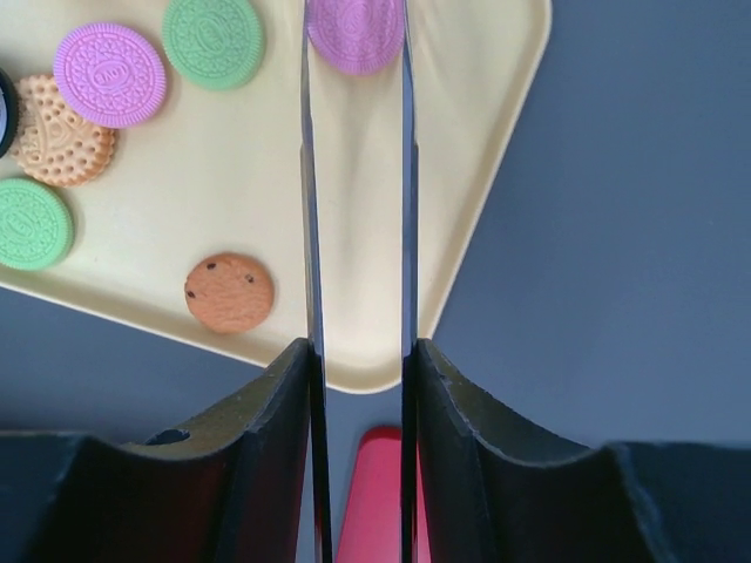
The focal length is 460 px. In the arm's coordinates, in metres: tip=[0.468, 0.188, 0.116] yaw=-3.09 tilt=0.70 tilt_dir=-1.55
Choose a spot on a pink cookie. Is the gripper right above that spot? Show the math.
Pink cookie: pixel (352, 38)
Where the gripper would land: (362, 293)
Gap right in the image: about -0.005 m
Gap up in the image: about 0.116 m
Image right, in the arm's axes = (cos(yaw), sin(yaw)) = (cos(-3.09), sin(-3.09)) = (-0.999, -0.052)
Image up, in the arm's axes = (-sin(yaw), cos(yaw)) = (0.052, -0.999)
Move = gap right * image right + gap up * image up = -0.005 * (-0.999, -0.052) + 0.116 * (0.052, -0.999) = (0.011, -0.116) m
Target = tip + move = (0.468, 0.188) + (0.011, -0.116) = (0.479, 0.072) m
Distance to move = sqrt(0.011^2 + (-0.116)^2) = 0.117 m
Lined up (within 0.02 m)? 0.117 >= 0.02, so no
